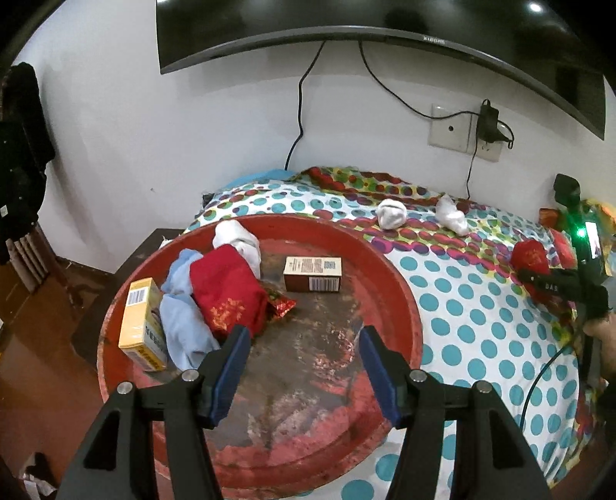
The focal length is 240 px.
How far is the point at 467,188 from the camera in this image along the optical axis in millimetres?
403

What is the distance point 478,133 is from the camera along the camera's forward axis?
30.4 centimetres

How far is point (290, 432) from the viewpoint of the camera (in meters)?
0.153

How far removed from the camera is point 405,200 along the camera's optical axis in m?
0.427

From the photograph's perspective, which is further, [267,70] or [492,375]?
[267,70]

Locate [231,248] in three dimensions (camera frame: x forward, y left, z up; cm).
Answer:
(23.7, 7.5, 1.7)

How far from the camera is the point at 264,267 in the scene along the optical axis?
0.985 ft

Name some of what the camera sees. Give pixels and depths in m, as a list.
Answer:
- white sock [239, 242]: 0.263 m
- folded red sock [231, 296]: 0.205 m
- light blue sock [185, 327]: 0.173 m
- yellow box [141, 327]: 0.170 m
- brown box [313, 274]: 0.246 m
- round red tray [400, 292]: 0.215 m

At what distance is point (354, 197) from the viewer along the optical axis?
428mm

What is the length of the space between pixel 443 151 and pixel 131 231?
1.052m

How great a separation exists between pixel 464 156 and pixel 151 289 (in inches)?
22.22

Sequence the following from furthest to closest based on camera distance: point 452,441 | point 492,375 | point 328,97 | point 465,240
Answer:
point 328,97
point 465,240
point 492,375
point 452,441

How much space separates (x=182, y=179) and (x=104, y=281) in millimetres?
1119

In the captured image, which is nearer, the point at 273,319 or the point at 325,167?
the point at 273,319

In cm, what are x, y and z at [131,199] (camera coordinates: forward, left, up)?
(64.4, 60.4, 23.1)

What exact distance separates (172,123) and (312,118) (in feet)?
1.165

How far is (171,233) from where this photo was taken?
0.654 m

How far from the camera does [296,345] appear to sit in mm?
215
